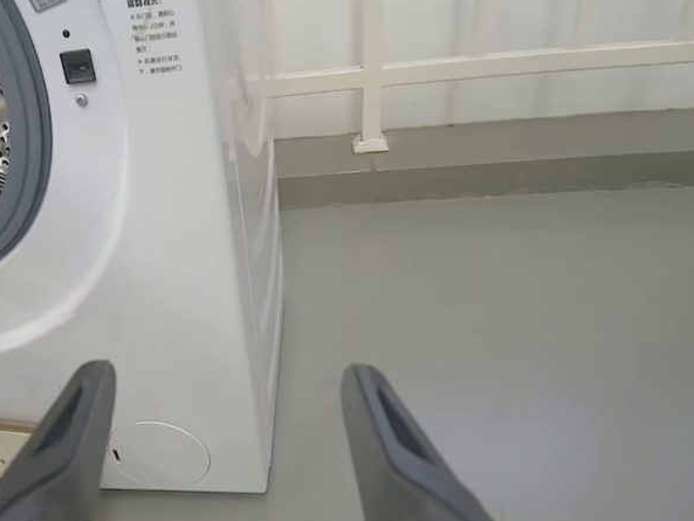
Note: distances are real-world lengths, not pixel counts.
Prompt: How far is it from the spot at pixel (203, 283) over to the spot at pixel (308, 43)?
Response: 91.1 centimeters

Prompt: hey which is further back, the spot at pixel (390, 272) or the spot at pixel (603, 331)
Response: the spot at pixel (390, 272)

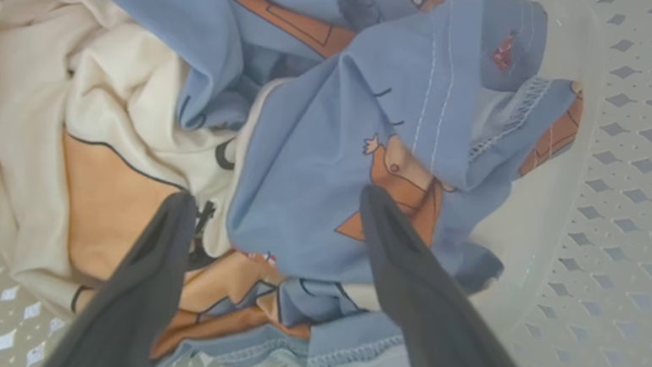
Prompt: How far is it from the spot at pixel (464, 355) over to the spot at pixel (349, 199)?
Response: 6.4 centimeters

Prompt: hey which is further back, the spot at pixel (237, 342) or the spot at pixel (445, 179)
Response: the spot at pixel (237, 342)

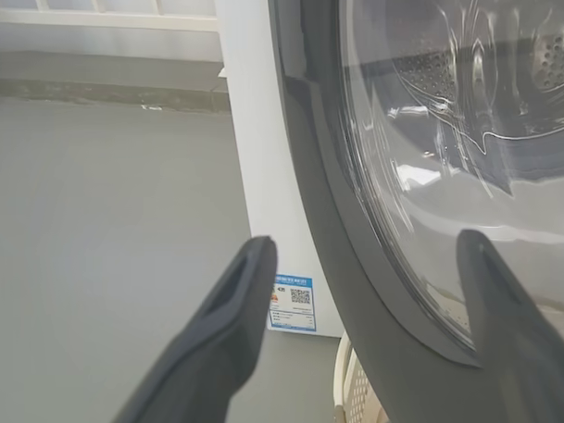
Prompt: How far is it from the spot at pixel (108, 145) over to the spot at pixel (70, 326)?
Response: 61.2 centimeters

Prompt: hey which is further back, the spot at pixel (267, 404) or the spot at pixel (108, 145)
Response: the spot at pixel (108, 145)

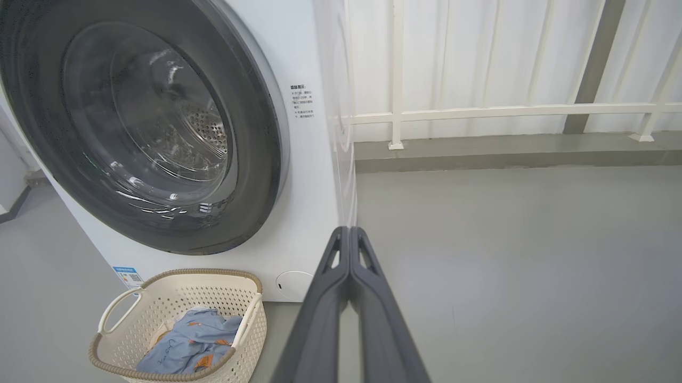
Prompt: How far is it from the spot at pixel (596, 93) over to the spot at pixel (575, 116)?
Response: 14.9 centimeters

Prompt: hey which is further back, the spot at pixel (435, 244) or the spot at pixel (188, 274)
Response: the spot at pixel (435, 244)

